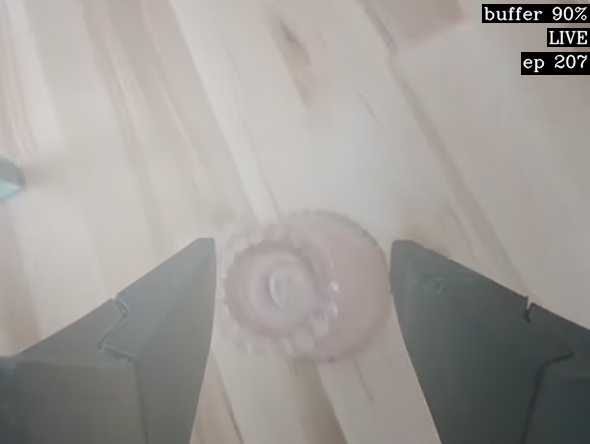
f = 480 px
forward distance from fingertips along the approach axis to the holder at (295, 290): 2.4 centimeters
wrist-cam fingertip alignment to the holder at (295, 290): left by 0.0 centimeters; down by 2.0 centimeters
